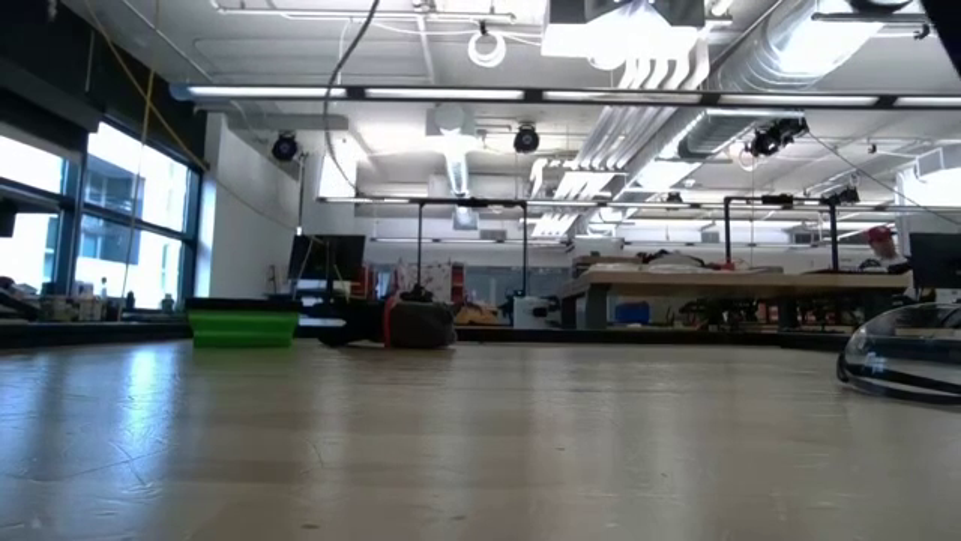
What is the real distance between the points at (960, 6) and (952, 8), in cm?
0.5
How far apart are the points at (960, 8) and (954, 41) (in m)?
0.02
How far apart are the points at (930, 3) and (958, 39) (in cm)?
3.6
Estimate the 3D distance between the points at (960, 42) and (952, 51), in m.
0.008
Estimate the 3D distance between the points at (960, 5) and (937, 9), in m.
0.01
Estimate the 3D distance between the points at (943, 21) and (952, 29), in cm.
0.9
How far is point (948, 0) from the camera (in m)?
0.38
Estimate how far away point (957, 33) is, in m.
0.38
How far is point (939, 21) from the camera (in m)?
0.39
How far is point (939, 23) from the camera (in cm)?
38.9
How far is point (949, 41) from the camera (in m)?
0.39
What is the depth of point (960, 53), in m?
0.39
